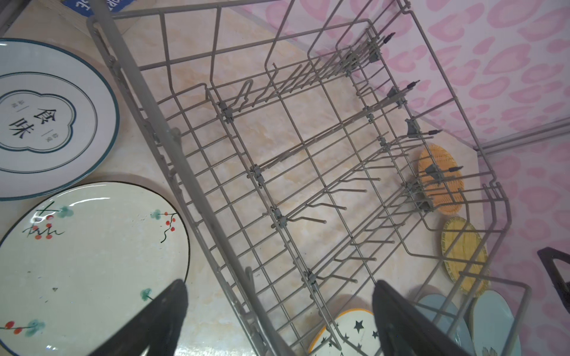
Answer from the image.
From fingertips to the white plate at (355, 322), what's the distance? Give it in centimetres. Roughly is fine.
38
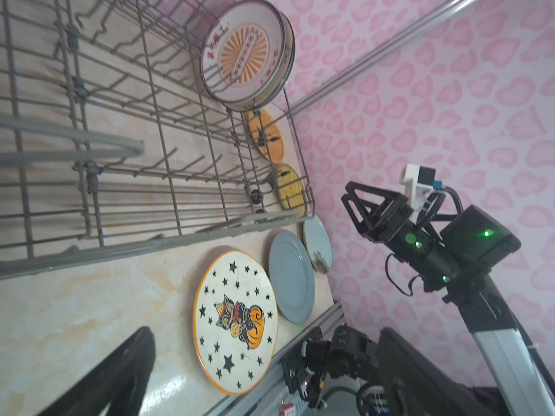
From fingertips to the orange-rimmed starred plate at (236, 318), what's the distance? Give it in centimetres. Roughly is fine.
37
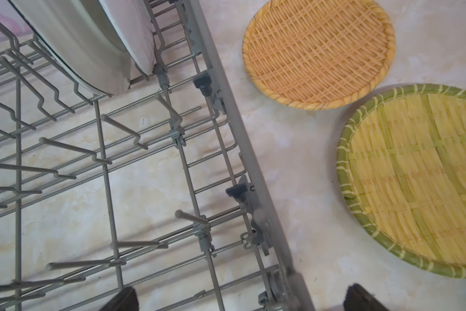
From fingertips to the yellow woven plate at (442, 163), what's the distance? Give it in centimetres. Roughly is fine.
24
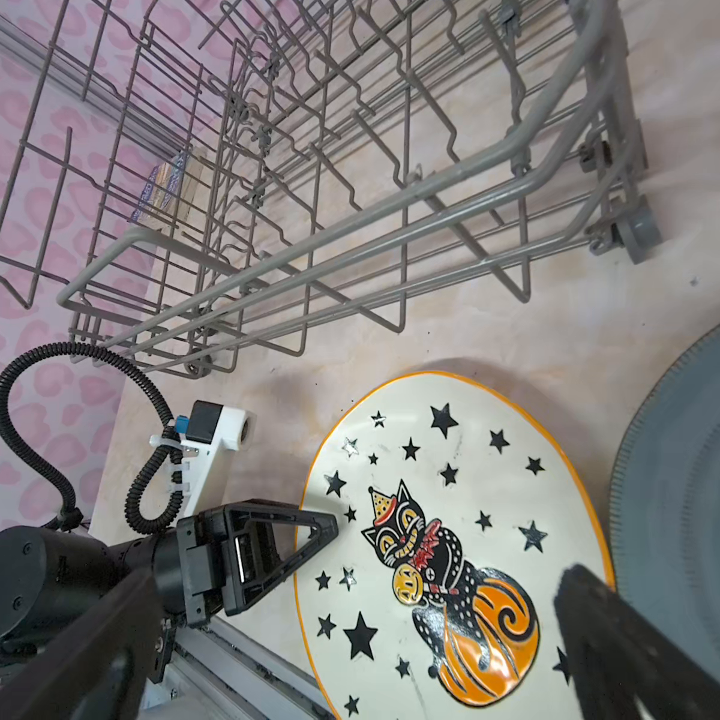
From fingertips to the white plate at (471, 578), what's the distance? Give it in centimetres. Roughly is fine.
18
